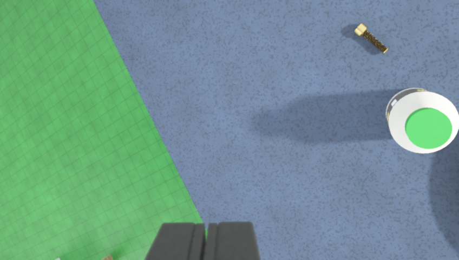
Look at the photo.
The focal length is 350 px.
Operator: Is the bottle leftwards compared to the claw?
Robot: Nope.
Operator: Is the gripper going to be short of the point at (234,39) even after moving 6.2 inches in the direction it points?
Robot: Yep.
Operator: Where does the bolt lie vertically with respect to the gripper's line of approach, according to the wrist camera?
Robot: Up: 1.3 inches.
